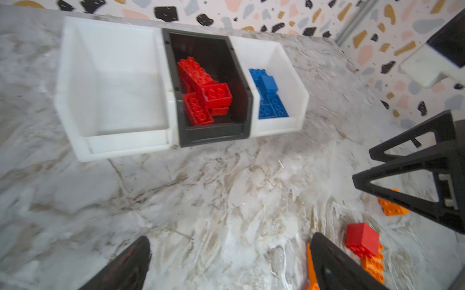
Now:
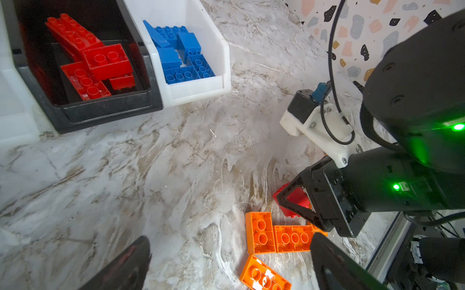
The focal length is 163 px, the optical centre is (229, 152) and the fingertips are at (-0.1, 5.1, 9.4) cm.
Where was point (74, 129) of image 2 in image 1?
[190, 145]
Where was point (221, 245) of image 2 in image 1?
[286, 268]
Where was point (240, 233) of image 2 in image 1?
[302, 261]
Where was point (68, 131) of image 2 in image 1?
[186, 146]
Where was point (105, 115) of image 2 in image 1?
[211, 137]
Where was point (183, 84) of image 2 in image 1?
[267, 120]
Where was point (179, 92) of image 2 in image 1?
[263, 126]
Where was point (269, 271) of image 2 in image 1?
out of view
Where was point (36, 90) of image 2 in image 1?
[181, 116]
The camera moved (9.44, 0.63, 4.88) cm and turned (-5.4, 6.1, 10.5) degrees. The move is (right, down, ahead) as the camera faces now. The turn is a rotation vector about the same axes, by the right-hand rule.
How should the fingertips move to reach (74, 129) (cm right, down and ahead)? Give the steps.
Match in image 1: (190, 145)
Lens distortion: small
Without the rotation = (190, 145) rotated by (5.4, -6.1, -10.5) degrees = (169, 138)
Parallax in x = 169 − 74 = 95 px
Pixels from centre = 169 − 229 = -60 px
Depth = (focal length × move right − pixels from centre × move ahead) / parallax = (163 × 9.44 − (-60) × 4.88) / 95 = (1538.72 − (-292.8)) / 95 = 1831.52 / 95 = 19.3 cm
Right of the camera = (x − centre x) × depth / focal length = (74 − 229) × 19.3 / 163 = -18.4 cm
Down from the camera = (y − centre y) × depth / focal length = (129 − 152) × 19.3 / 163 = -2.7 cm
Offset = (right, down, depth) − fingertips = (-18.4, -2.7, 19.3) − (-0.1, 5.1, 9.4) = (-18.3, -7.8, 9.9) cm
Would closing now pinch that exact spot? no
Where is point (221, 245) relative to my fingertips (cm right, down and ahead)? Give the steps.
Match in image 1: (286, 268)
Lens distortion: small
Without the rotation = (286, 268) rotated by (5.4, -6.1, -10.5) degrees = (282, 233)
Parallax in x = 282 − 221 = 61 px
Pixels from centre = 282 − 229 = 53 px
Depth = (focal length × move right − pixels from centre × move ahead) / parallax = (163 × 9.44 − 53 × 4.88) / 61 = (1538.72 − 258.64) / 61 = 1280.08 / 61 = 21.0 cm
Right of the camera ≈ -0.9 cm
Down from the camera ≈ 11.3 cm
Offset = (right, down, depth) − fingertips = (-0.9, 11.3, 21.0) − (-0.1, 5.1, 9.4) = (-0.8, 6.2, 11.6) cm
Would closing now pinch that exact spot? no
